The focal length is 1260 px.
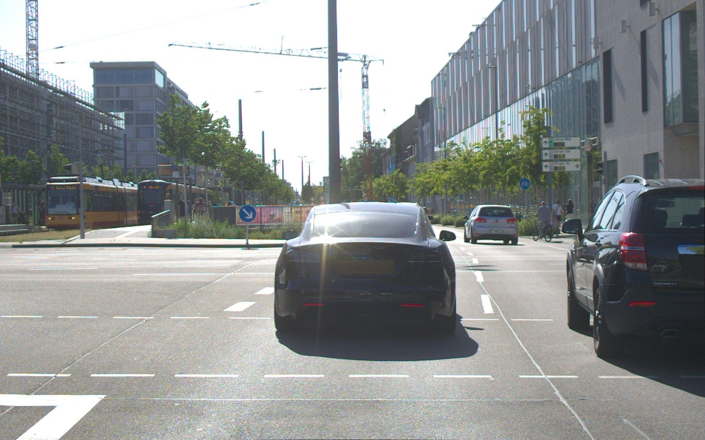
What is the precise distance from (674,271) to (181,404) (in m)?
4.36

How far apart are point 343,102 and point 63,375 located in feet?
125

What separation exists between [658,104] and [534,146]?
439 inches

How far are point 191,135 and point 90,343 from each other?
137ft

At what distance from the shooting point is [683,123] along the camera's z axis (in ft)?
170

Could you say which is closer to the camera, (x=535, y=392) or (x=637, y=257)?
(x=535, y=392)

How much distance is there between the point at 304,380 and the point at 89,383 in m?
1.76

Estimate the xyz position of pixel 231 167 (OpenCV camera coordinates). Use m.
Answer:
(-7.01, -2.83, 74.18)

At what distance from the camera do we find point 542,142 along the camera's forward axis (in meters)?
64.6

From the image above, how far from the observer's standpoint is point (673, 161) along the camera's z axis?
175 feet

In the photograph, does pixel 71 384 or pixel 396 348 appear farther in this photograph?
pixel 396 348

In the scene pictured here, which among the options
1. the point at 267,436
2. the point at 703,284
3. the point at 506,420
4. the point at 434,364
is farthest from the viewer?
the point at 434,364

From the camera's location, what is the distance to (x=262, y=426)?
333 inches

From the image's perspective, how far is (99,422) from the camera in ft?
28.1

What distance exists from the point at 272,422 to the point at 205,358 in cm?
331

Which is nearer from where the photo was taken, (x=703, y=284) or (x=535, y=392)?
(x=535, y=392)

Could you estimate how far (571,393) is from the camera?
9.84 metres

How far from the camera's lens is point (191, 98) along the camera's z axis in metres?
54.2

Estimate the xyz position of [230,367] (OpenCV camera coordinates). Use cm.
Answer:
(-107, 134, 1117)

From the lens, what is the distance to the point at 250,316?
15905 mm

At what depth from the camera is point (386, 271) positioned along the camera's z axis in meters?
12.6

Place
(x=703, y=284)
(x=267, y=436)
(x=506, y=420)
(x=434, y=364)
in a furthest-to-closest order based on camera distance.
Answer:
(x=434, y=364)
(x=703, y=284)
(x=506, y=420)
(x=267, y=436)

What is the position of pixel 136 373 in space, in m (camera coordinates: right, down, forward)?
(-1.84, 1.35, 10.79)
